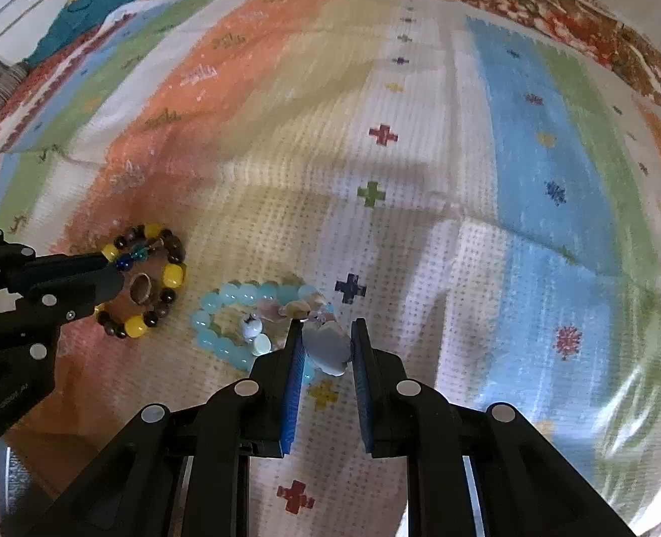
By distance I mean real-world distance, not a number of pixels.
Going straight from pixel (139,352) to pixel (556,332) covers 24.8 cm.
Comparing pixel (131,176) with pixel (139,352), the object at greater depth is pixel (131,176).
In this photo, of pixel (354,485) and pixel (411,217), the one closer to the camera is pixel (354,485).
Pixel (556,332) has a depth from the camera of 14.6 cm.
Comparing pixel (383,208) with pixel (265,27), the nearer to the camera is pixel (383,208).
The real-world distance between pixel (383,208) and pixel (411,217) is approximately 1.7 cm.
